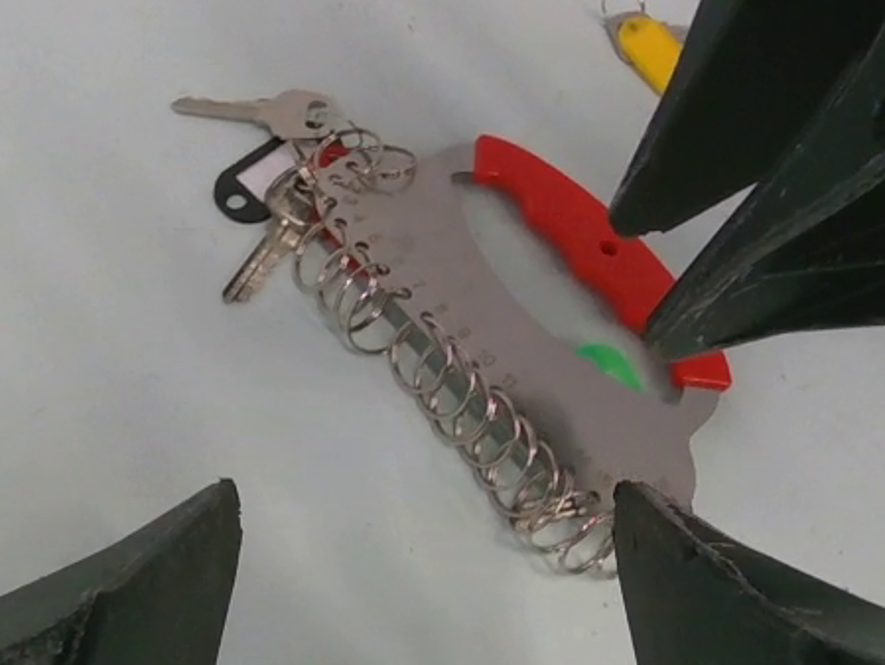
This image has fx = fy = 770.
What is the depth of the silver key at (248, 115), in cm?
25.8
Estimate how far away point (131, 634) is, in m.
0.097
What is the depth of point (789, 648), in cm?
7.8
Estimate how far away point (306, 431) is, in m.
0.224
